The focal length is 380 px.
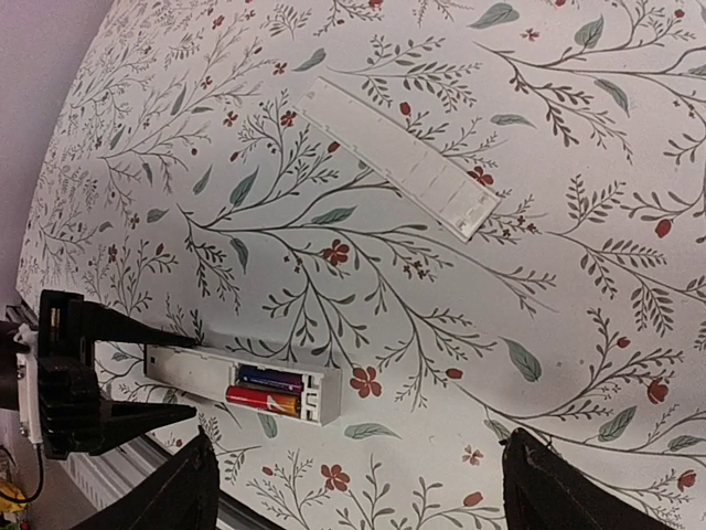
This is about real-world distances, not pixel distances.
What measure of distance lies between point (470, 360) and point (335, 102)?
0.568 ft

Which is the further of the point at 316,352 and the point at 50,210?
the point at 50,210

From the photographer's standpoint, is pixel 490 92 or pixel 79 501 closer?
pixel 490 92

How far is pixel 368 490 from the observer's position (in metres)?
0.186

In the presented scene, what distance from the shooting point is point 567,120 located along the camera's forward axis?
16.9 cm

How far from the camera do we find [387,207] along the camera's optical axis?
20.5 cm

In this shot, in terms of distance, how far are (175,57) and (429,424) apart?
0.398 meters

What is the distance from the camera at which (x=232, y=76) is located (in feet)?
0.906

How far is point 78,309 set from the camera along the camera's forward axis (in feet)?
0.578

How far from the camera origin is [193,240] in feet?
0.867

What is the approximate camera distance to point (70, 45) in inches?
18.78

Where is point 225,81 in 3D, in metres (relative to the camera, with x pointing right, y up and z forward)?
(-0.108, 0.152, 0.279)

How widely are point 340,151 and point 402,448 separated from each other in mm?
174

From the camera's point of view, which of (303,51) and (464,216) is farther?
(303,51)

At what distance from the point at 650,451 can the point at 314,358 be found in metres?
0.191

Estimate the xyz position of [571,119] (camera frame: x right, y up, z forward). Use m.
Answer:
(0.116, 0.076, 0.168)

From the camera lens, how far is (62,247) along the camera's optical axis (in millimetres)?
374

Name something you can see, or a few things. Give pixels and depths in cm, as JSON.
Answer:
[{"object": "cover plate", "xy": [402, 158], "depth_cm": 20.2}]
